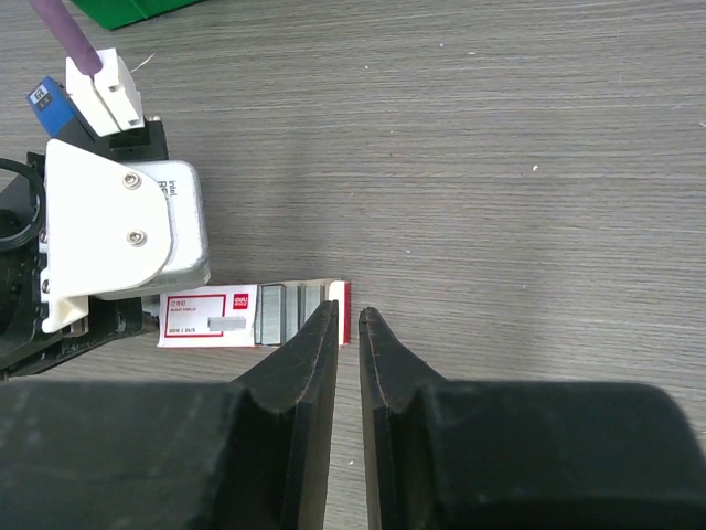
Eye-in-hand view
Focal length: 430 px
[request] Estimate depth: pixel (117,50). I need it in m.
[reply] approximately 0.352 m
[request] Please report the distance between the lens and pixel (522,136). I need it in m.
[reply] approximately 0.264 m
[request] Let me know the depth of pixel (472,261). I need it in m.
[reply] approximately 0.254 m
